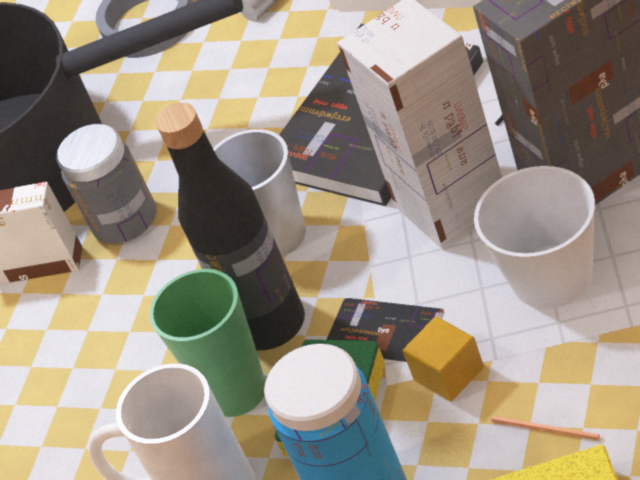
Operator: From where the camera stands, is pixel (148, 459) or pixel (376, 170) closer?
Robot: pixel (148, 459)
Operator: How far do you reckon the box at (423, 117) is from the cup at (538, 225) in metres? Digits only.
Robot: 0.13
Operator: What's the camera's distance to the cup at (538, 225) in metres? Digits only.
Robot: 1.36
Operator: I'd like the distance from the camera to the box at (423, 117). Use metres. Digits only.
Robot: 1.32
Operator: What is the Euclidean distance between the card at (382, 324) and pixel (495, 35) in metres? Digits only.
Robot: 0.25
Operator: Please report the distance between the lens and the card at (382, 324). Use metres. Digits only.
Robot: 1.37
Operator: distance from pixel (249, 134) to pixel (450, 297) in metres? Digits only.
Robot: 0.21
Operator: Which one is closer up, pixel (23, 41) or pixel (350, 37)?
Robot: pixel (350, 37)
